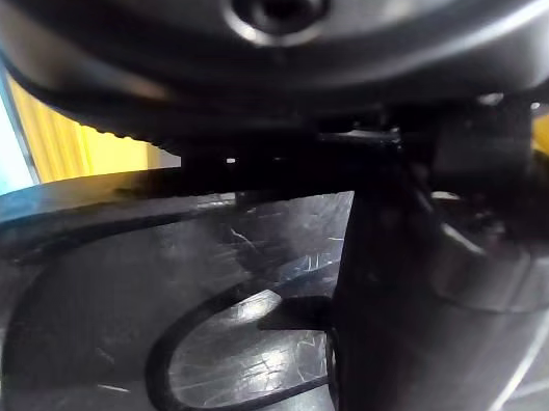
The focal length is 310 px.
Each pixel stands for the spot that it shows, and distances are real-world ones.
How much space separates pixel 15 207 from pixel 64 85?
0.029 m

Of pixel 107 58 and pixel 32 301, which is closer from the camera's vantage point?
pixel 107 58

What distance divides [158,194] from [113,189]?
11 mm

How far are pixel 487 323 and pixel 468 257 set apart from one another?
1.4 cm

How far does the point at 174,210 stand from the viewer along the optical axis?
6.8cm

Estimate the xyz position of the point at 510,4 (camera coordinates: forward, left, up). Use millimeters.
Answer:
(39, -29, 25)

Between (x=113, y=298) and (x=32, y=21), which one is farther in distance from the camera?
(x=113, y=298)

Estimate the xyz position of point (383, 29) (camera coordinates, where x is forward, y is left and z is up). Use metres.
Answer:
(0.041, -0.014, 0.023)

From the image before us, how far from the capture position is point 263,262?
0.084 meters

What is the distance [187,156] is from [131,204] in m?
0.019

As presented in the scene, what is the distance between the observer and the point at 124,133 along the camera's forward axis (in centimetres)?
6.2

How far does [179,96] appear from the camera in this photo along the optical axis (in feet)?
0.167

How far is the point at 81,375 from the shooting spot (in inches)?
2.98

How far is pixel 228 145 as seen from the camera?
7.0cm

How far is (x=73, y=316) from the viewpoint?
0.230 feet

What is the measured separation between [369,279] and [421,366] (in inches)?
0.76

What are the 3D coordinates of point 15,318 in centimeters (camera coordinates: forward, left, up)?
(6.6, 5.6, -2.4)

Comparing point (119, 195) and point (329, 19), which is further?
point (119, 195)

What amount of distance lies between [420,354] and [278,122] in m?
0.052

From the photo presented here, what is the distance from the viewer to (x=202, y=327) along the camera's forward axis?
0.281 feet

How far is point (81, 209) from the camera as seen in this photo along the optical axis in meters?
0.063
